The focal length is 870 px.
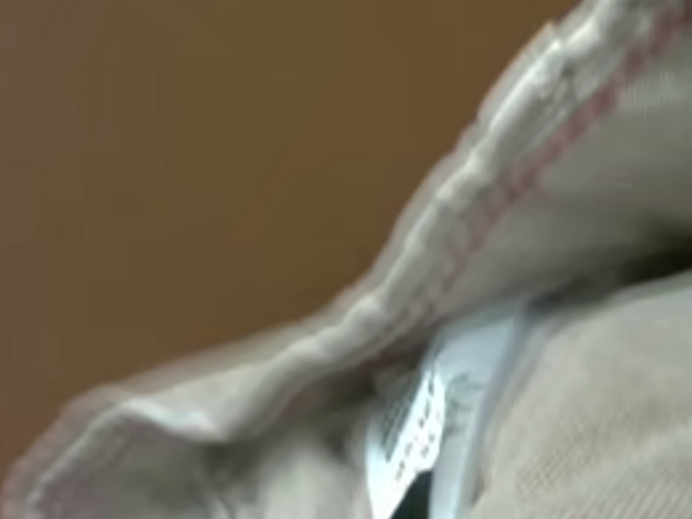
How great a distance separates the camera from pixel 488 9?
196mm

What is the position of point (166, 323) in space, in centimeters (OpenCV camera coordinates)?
(-4.1, 1.5, 21.6)

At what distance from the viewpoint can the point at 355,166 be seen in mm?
208

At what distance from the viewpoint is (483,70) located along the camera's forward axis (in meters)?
0.203

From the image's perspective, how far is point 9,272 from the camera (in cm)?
20.3

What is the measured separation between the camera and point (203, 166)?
0.200 meters

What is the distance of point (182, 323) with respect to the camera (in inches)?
8.56

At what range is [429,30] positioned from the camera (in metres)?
0.196

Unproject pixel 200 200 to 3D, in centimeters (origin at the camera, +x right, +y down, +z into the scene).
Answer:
(-3.2, -1.4, 20.4)

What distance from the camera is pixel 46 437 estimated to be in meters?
0.223

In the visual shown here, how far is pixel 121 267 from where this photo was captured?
20.8cm
